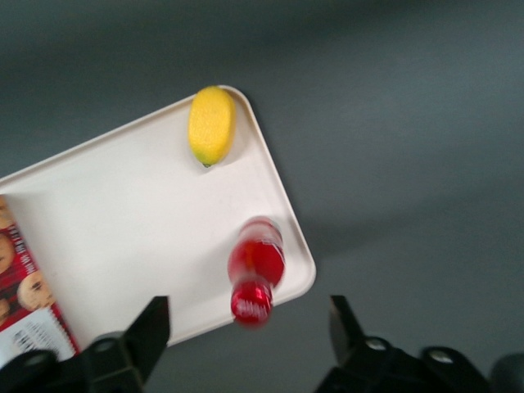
<question>Would the tool's pointing direction hit within 3 centimetres of the coke bottle at pixel column 256, row 274?</question>
<answer>Yes.</answer>
<question>How much does the wrist need to advance for the fingertips to be even with the coke bottle at pixel column 256, row 274? Reply in plain English.</question>
<answer>8.1 centimetres from the fingertips.</answer>
